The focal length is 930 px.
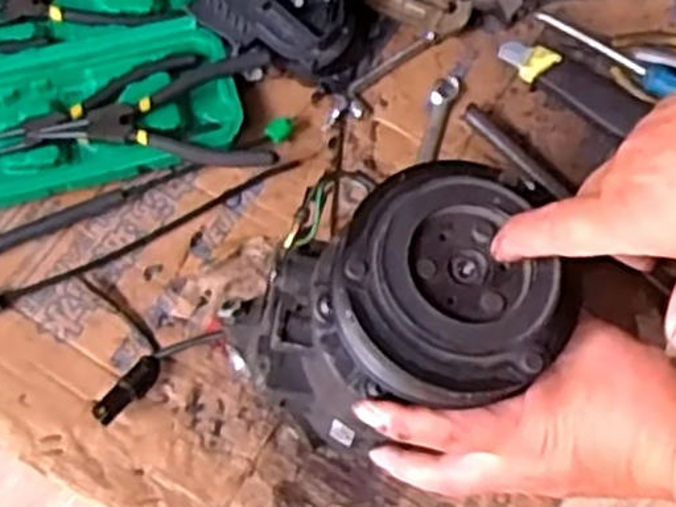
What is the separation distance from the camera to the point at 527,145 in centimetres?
67.2

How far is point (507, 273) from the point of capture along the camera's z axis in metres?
0.419

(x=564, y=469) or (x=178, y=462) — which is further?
(x=178, y=462)

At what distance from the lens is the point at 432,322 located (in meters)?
0.401

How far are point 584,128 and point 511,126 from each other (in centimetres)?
5.1

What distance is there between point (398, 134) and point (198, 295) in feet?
0.611

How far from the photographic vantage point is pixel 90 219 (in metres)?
0.648

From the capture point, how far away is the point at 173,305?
2.073ft

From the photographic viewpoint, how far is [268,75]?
687mm

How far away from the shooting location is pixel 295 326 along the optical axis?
472mm

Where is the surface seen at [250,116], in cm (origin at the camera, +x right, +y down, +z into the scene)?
(-6.5, -10.0, 68.5)

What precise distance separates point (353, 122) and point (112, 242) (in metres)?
0.192

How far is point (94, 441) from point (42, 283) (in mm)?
115

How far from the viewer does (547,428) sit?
43.1cm

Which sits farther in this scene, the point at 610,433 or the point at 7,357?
the point at 7,357

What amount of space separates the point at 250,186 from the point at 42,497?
0.816 ft

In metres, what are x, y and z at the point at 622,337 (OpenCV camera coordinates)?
(0.130, 0.038, 0.430)

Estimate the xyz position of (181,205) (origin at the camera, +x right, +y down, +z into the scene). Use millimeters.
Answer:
(-110, -34, 656)

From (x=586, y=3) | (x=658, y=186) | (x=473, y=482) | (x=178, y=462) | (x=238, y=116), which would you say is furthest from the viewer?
(x=586, y=3)

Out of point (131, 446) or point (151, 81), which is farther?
point (151, 81)

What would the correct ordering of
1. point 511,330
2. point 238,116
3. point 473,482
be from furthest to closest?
point 238,116, point 473,482, point 511,330

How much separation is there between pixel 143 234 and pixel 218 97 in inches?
4.44

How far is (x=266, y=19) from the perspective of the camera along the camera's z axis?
2.146 feet
